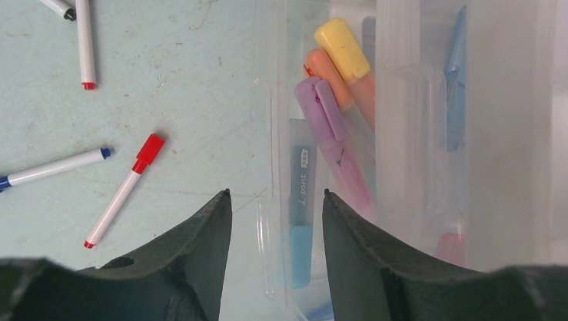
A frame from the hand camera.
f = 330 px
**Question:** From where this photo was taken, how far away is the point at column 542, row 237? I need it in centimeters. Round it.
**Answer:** 11

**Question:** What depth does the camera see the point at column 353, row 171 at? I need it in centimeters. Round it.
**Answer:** 23

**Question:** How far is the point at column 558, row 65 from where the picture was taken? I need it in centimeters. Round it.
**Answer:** 11

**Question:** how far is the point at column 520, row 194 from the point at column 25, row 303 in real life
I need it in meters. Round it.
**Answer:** 0.14

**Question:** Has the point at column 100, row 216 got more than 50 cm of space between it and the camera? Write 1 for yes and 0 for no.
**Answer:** 0

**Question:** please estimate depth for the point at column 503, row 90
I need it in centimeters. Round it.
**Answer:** 12

